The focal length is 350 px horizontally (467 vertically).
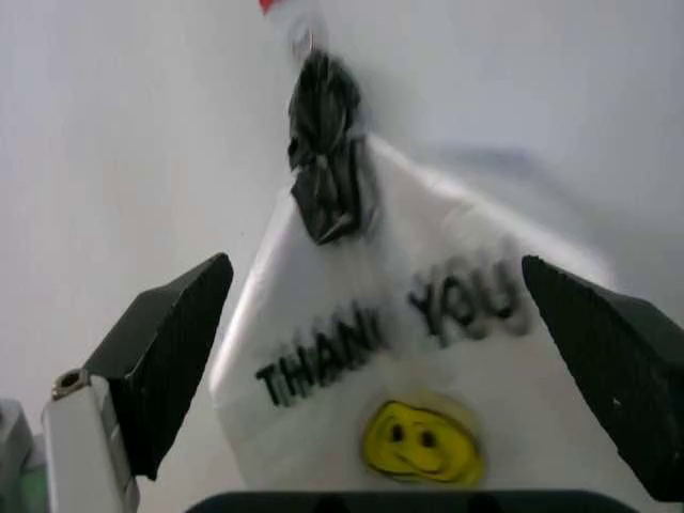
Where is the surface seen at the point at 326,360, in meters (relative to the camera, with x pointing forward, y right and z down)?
(0.312, -0.011, 0.068)

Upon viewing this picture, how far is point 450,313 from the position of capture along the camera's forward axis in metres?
0.257

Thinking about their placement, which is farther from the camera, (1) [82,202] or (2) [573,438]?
(1) [82,202]

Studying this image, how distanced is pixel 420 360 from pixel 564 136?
0.541 ft

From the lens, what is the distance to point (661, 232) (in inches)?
9.51

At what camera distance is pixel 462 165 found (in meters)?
0.256

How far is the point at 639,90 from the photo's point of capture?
23.2 centimetres

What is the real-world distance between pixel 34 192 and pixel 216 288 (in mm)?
532

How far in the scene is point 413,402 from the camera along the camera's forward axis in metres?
0.298

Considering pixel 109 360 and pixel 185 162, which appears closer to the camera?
pixel 109 360

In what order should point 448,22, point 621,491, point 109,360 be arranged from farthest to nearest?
point 448,22 → point 621,491 → point 109,360

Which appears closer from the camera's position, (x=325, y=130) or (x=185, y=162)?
(x=325, y=130)

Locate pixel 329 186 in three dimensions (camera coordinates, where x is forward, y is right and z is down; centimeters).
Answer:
(28.2, -0.7, -4.4)

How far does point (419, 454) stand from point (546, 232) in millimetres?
183

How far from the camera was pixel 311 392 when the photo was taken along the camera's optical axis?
312 millimetres

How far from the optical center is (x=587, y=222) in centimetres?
25.6

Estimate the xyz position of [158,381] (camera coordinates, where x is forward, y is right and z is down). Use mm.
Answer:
(79, -41, 21)

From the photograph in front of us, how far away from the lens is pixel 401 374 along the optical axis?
300 mm

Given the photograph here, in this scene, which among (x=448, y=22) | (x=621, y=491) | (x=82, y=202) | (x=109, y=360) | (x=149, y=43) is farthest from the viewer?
(x=82, y=202)

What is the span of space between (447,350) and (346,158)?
0.444 feet

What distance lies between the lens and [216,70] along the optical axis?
0.344m

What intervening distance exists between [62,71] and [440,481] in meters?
0.537

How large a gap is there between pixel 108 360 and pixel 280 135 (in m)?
0.279
